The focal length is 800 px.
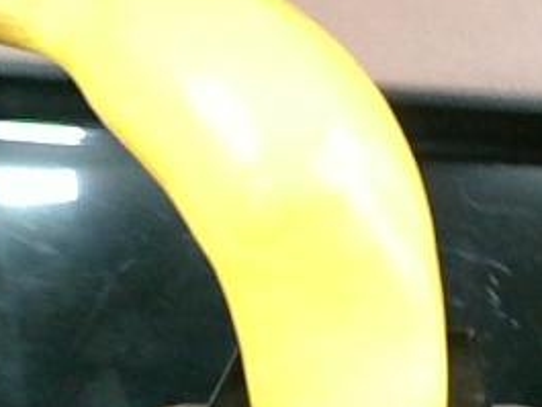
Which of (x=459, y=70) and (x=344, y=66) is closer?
(x=344, y=66)

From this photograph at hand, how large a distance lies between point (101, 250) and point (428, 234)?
20.1cm

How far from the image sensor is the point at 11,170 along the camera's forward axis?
12.28 inches

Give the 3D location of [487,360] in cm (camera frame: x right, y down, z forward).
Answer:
(8.1, 5.9, 29.6)

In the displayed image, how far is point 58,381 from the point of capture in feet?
1.02

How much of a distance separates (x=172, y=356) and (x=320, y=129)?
0.20 m

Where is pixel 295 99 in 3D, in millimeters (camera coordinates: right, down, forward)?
(4, -16, 121)

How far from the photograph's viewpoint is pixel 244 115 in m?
0.12

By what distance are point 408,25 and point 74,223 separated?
0.473 feet

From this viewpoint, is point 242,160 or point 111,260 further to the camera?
point 111,260

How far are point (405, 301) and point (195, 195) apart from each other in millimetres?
36

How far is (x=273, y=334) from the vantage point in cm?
12.6

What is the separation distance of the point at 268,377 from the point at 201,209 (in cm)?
2.8

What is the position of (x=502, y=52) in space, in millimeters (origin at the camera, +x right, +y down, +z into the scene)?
(89, -58, 294)

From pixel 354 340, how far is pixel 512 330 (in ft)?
0.63

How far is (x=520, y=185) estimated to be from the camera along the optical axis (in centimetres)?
29.3

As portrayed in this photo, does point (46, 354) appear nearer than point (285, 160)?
No

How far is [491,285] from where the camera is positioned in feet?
0.97

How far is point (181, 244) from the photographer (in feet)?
1.00

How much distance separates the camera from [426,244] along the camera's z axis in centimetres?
12.6

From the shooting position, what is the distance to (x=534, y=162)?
0.29 meters
